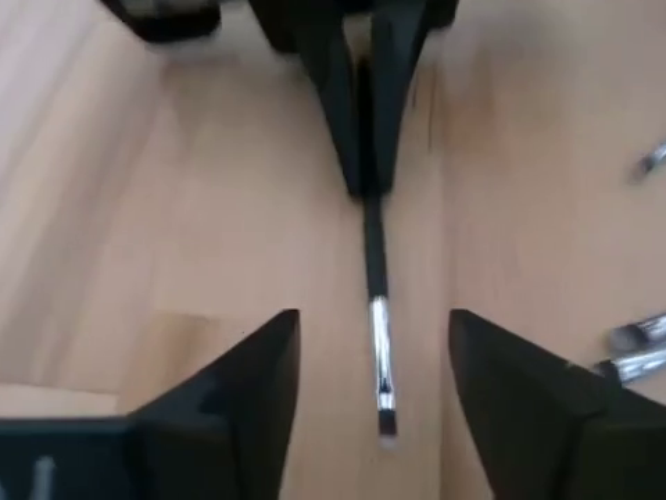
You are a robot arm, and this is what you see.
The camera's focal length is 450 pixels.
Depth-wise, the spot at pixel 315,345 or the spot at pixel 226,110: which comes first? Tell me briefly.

Closer: the spot at pixel 315,345

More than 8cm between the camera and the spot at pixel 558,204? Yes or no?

Yes.

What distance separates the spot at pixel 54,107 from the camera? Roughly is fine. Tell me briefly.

19cm from the camera.

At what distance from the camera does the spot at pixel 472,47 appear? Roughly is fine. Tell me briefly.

Depth: 18cm.

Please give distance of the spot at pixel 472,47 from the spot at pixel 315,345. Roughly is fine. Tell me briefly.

Close to 14cm.

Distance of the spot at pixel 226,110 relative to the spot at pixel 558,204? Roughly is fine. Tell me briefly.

approx 13cm

